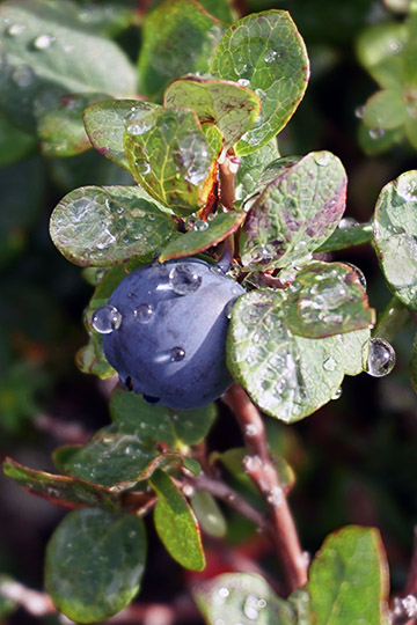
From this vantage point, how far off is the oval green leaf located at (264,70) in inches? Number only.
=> 2.9
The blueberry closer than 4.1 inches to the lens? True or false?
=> True
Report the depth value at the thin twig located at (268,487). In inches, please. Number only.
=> 3.4
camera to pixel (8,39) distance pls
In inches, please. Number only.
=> 4.0
